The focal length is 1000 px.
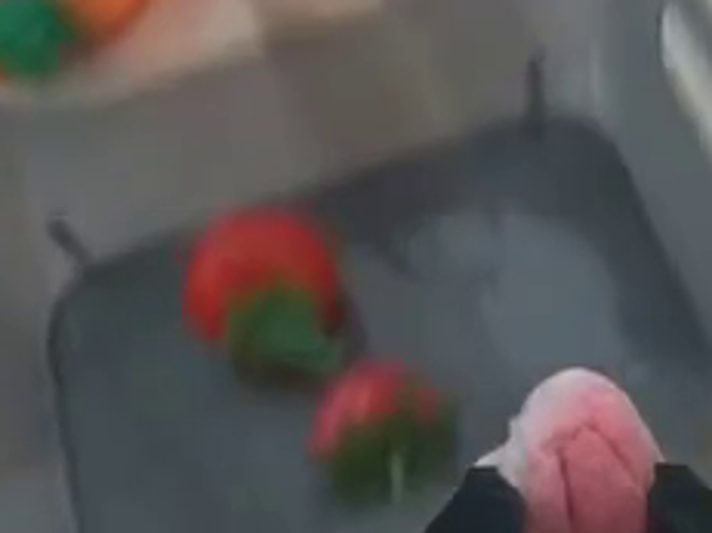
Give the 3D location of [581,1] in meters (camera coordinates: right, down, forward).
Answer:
(0.061, -0.071, 0.269)

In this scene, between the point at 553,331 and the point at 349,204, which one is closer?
the point at 553,331

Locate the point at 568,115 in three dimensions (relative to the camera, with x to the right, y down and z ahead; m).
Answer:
(0.065, -0.045, 0.300)

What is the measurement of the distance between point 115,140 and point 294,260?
0.07 metres

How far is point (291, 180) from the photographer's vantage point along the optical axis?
0.31 m

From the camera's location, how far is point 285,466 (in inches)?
10.42

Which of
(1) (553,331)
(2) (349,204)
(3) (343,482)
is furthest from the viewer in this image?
(2) (349,204)

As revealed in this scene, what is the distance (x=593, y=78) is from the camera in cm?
28.7

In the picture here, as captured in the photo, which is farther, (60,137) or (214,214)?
(214,214)

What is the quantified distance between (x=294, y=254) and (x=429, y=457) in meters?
0.06

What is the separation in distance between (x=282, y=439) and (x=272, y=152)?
0.09m

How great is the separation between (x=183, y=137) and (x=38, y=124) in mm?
59

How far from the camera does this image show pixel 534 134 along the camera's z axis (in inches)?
11.78

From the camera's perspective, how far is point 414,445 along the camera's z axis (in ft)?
0.78

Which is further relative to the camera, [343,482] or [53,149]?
[53,149]

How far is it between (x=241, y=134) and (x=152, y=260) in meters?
0.05

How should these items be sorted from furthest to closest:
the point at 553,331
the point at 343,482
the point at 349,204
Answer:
1. the point at 349,204
2. the point at 553,331
3. the point at 343,482

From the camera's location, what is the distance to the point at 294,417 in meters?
0.27

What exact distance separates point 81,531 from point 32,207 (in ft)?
0.29

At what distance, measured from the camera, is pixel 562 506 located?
0.311 ft

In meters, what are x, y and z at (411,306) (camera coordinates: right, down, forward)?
(0.016, 0.011, 0.280)

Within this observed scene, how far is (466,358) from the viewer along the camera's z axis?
0.27 meters

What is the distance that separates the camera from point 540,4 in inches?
10.81
